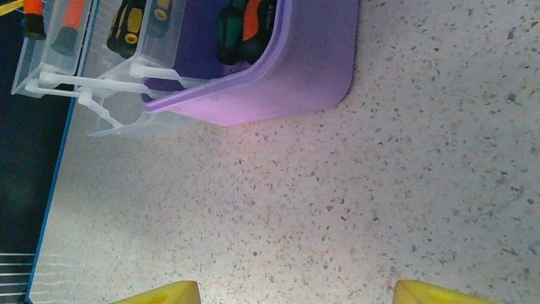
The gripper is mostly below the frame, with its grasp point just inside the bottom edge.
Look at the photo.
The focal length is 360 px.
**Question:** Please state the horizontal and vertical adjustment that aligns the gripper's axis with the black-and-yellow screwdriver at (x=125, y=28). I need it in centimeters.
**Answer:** Left 12.4 centimeters, up 5.0 centimeters.

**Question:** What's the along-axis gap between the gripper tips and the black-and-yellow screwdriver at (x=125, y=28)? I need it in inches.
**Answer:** 8.2 inches.

